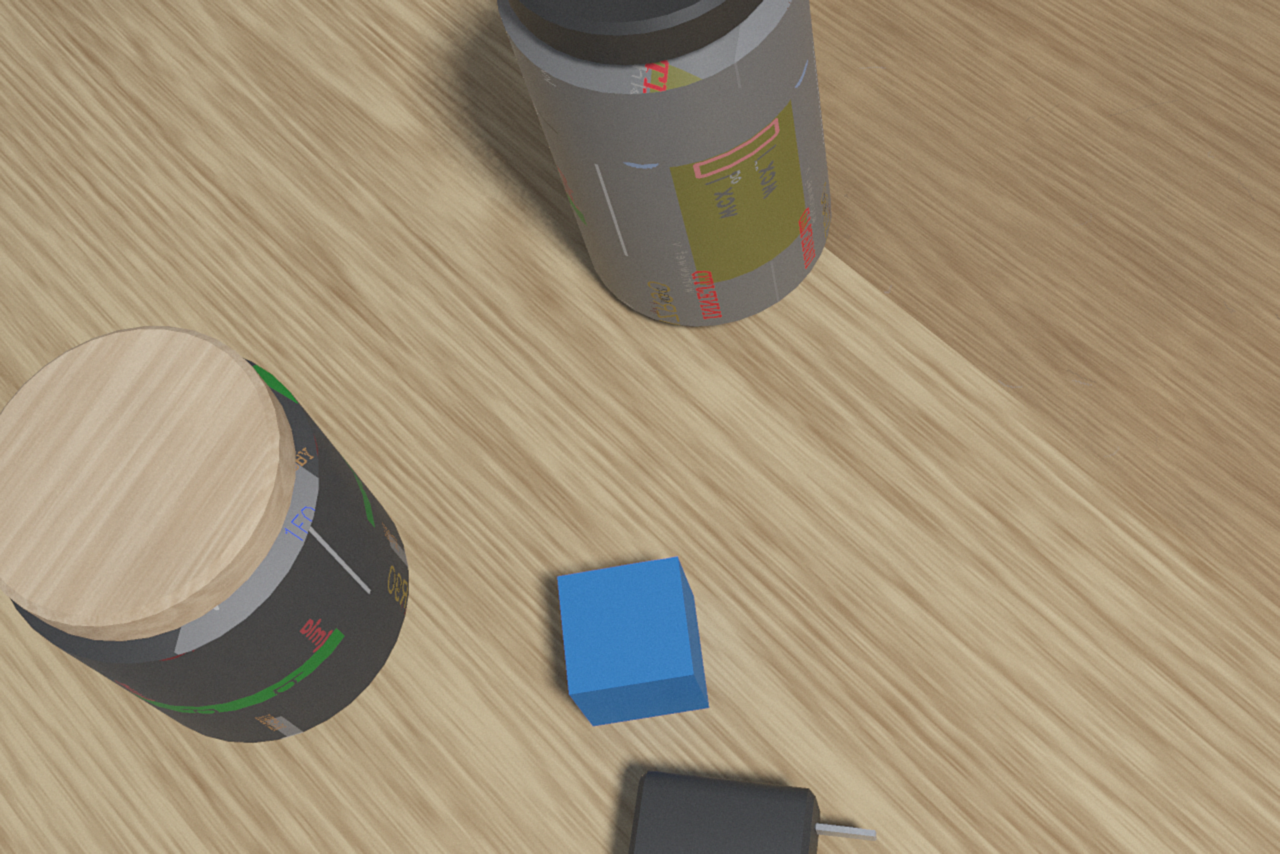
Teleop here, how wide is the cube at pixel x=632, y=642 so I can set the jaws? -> 0.035 meters
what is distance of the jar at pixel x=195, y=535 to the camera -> 0.380 meters
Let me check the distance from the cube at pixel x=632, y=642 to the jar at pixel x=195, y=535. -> 0.114 meters
